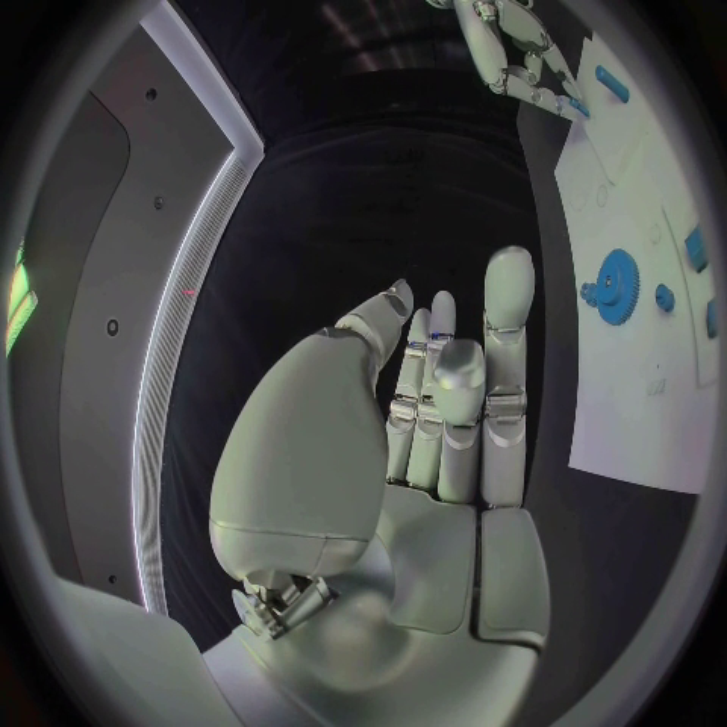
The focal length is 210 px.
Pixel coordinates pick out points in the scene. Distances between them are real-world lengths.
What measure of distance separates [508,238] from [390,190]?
50.1 centimetres

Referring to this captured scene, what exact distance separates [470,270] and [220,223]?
156.2cm

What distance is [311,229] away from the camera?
84.3 cm

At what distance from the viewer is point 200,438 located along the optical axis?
32.18 inches

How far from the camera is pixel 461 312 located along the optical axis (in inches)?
23.08

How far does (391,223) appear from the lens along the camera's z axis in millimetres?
723

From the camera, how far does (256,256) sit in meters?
0.928

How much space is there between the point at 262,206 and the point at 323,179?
42.5cm

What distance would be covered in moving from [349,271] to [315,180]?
22.62 inches

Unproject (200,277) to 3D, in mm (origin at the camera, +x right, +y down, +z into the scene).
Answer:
(-1092, -461, 1050)

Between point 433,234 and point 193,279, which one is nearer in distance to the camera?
point 433,234

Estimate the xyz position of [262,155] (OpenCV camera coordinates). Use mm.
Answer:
(-846, -1373, 1217)

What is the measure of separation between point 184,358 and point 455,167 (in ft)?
5.535

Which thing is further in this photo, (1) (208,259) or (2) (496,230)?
(1) (208,259)

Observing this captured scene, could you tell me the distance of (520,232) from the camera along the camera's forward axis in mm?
569

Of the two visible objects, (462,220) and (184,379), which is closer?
(462,220)

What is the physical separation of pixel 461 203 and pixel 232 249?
1247 millimetres

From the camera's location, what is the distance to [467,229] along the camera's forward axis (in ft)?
2.071

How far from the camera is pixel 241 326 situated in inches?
33.89

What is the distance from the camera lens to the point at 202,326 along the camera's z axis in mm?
975

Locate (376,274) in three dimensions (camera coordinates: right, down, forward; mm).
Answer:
(35, -254, 698)
